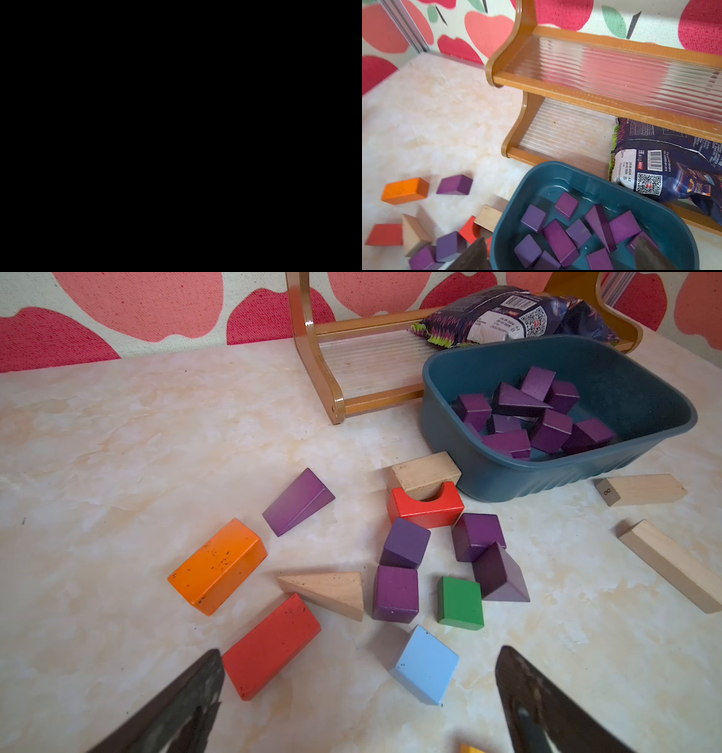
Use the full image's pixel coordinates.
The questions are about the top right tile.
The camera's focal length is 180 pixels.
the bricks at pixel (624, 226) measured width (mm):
39
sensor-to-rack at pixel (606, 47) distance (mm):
290
